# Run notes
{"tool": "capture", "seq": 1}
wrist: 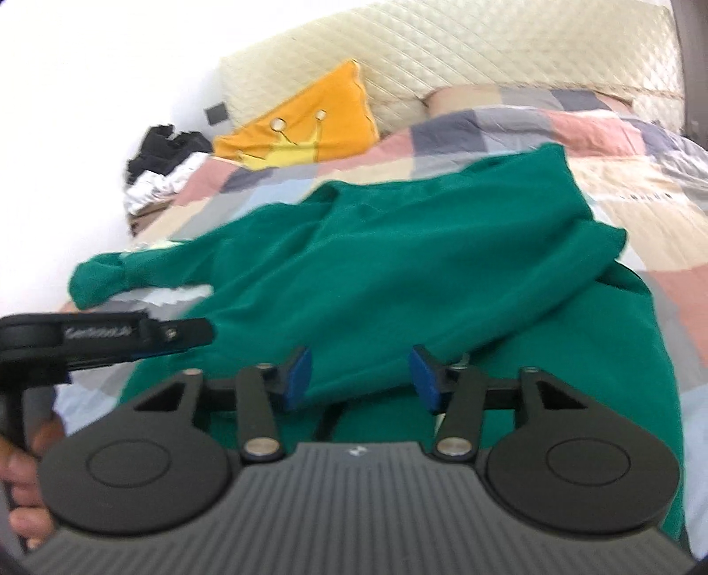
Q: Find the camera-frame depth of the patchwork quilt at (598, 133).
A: The camera is 54.8 cm from the patchwork quilt at (598, 133).
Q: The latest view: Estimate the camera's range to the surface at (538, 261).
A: Looks like 26.2 cm.
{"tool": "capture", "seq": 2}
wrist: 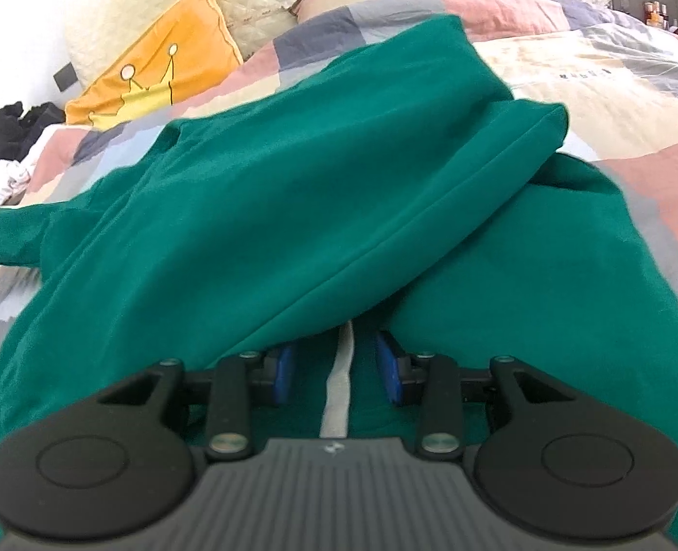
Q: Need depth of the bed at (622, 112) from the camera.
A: Estimated at 29.1 cm.
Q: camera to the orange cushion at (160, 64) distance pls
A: It's 74.1 cm away.
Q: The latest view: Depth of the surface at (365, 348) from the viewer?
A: I'd say 14.7 cm.
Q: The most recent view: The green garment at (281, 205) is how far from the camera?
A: The green garment at (281, 205) sits about 16.6 cm away.
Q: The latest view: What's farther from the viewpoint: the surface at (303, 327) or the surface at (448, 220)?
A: That would be the surface at (448, 220).
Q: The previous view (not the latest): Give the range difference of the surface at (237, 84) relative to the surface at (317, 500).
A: by 106.5 cm
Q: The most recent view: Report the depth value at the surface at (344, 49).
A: I'd say 55.7 cm.
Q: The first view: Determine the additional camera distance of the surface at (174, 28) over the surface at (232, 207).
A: About 29.2 cm further away.
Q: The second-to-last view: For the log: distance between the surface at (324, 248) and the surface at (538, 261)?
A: About 19.5 cm.
